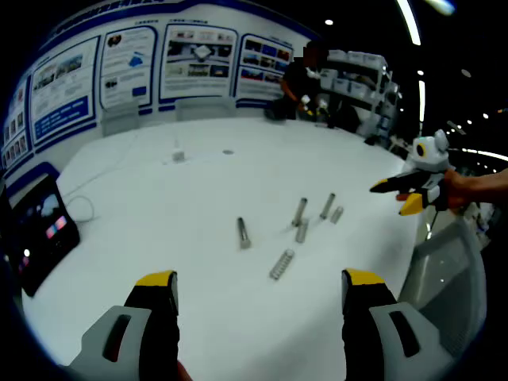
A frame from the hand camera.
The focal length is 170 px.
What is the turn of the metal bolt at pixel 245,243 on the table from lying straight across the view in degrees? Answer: 78
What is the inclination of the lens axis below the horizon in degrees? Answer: 34
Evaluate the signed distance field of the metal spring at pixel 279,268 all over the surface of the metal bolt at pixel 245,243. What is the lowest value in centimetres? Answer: 5.1
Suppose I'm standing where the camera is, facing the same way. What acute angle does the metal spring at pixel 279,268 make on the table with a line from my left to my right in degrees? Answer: 56
